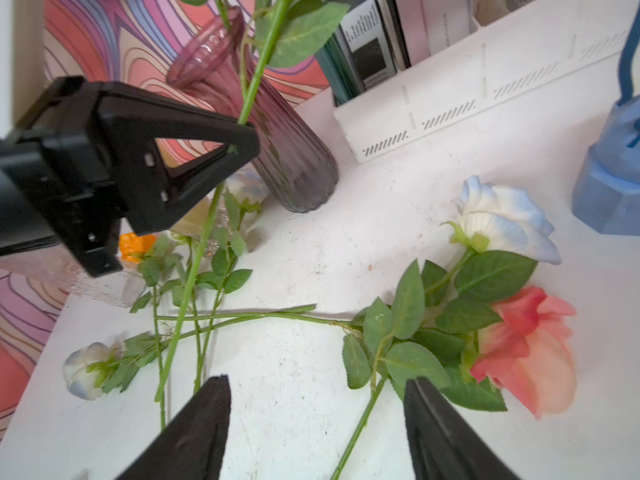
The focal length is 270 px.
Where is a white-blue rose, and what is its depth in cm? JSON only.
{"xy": [500, 225], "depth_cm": 21.4}
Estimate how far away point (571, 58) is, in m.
0.286
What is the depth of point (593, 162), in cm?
19.7
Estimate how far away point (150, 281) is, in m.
0.484
